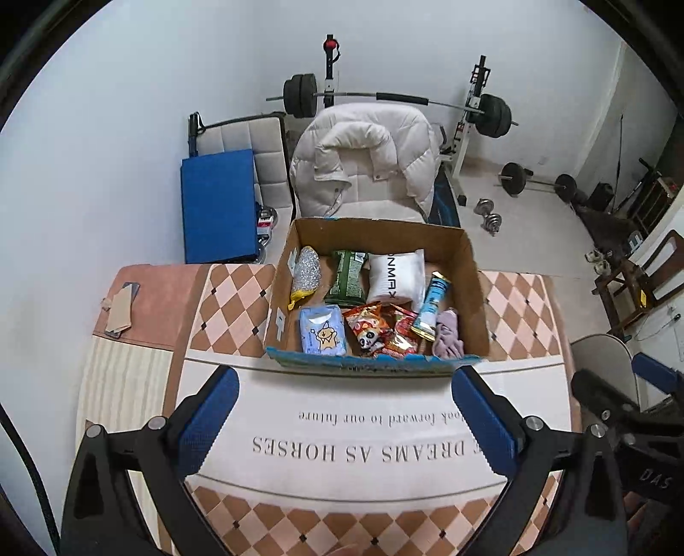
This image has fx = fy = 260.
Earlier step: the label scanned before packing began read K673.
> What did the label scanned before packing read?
The label read K673.
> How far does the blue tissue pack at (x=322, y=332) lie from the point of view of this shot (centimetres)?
44.1 cm
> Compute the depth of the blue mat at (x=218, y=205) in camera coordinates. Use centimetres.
87.4 cm
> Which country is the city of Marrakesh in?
Marrakesh is in Morocco.
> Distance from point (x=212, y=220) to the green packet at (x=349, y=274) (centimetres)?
68.9 cm
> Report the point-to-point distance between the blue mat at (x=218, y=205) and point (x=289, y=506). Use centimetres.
95.4 cm
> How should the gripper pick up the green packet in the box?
Grip it gently so the packet isn't crushed or torn.
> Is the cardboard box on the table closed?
No, the cardboard box is open at the top.
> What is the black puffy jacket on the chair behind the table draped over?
The puffy jacket is white, not black, and it is draped over a light-coloured chair.
